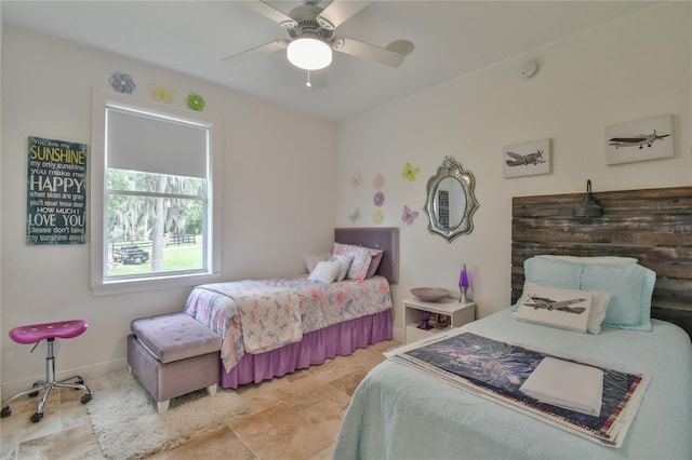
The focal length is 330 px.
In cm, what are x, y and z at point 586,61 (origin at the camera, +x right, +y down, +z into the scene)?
(180, -127, 247)

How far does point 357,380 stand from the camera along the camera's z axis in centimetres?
276

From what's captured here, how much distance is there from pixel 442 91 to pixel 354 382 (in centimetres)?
291

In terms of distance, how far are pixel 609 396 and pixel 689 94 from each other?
214 centimetres

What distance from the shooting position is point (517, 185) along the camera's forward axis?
2842 millimetres

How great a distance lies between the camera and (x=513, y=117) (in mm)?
2869

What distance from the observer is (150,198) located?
316 cm

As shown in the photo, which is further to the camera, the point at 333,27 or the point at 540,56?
the point at 540,56

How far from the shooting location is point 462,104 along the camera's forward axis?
322 cm

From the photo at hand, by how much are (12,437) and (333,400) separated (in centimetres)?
195

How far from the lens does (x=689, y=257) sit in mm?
2061

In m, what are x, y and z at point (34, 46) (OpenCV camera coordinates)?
(-2.39, -1.41, 2.53)

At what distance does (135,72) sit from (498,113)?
3.28 metres

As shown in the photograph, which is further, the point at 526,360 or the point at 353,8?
the point at 353,8

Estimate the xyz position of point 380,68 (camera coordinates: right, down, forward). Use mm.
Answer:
(312, -1481, 3023)

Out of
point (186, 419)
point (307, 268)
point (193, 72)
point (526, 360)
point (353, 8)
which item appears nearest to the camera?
point (526, 360)

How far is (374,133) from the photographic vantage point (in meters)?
4.07

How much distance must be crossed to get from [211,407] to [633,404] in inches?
91.8

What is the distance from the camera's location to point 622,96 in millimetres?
2326

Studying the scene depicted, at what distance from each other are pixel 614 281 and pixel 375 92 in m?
2.72

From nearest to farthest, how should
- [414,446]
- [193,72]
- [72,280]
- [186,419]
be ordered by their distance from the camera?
[414,446] → [186,419] → [72,280] → [193,72]

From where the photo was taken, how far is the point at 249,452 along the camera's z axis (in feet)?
6.13
